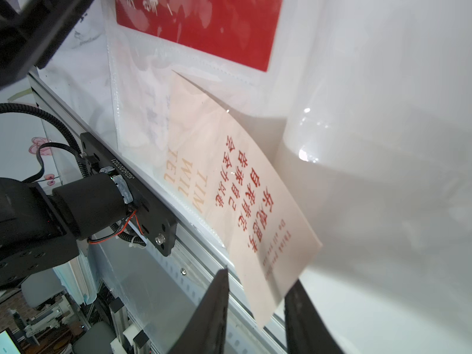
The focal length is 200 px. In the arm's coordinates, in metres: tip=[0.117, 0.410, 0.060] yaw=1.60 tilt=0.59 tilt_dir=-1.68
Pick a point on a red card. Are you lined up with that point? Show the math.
Red card: pixel (229, 28)
Going straight down, the gripper lands at: (290, 233)
Gap right in the image ≈ -0.039 m
Gap up in the image ≈ 0.106 m
Image right, in the arm's axes = (cos(yaw), sin(yaw)) = (cos(1.60), sin(1.60)) = (-0.029, 1.000)
Image up, in the arm's axes = (-sin(yaw), cos(yaw)) = (-1.000, -0.029)
Move = gap right × image right + gap up × image up = -0.039 × (-0.029, 1.000) + 0.106 × (-1.000, -0.029) = (-0.105, -0.042) m
Goal = tip + move = (0.117, 0.410) + (-0.105, -0.042) = (0.012, 0.368) m
Distance to move = √((-0.105)² + (-0.042)²) = 0.113 m
Lined up (within 0.02 m)? 0.113 ≥ 0.02, so no
